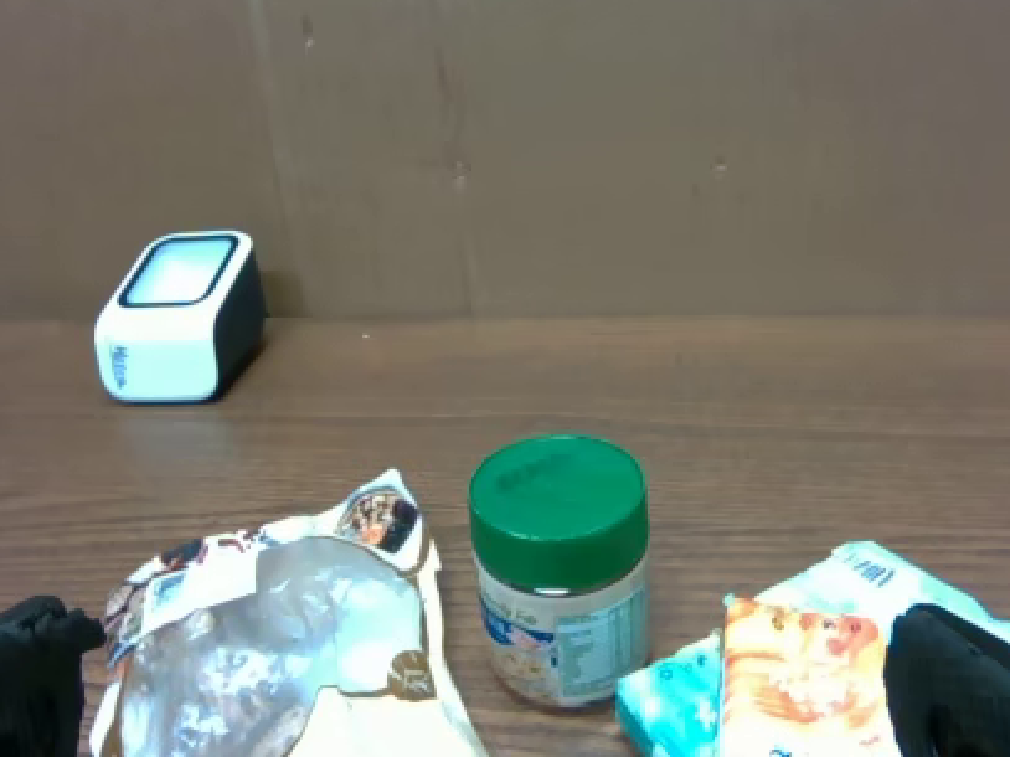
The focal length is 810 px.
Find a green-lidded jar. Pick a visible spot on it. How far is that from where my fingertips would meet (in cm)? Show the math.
Where the fingertips would meet: pixel (502, 642), depth ≈ 9.5 cm
Green-lidded jar: pixel (559, 572), depth ≈ 27.6 cm
Ahead = object depth - fingertip depth = 27.6 - 9.5 = 18.1 cm
Right of the fingertips ≈ 1.9 cm
Down from the fingertips ≈ 4.2 cm
Straight-line distance = √(ahead² + right² + down²) = √(18.1² + 1.9² + 4.2²) = 18.7 cm
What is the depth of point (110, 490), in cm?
47.6
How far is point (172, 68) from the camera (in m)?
0.624
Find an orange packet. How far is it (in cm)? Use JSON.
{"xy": [810, 686], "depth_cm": 24.7}
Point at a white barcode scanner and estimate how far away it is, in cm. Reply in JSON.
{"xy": [182, 316], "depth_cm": 54.7}
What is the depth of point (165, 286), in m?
0.576
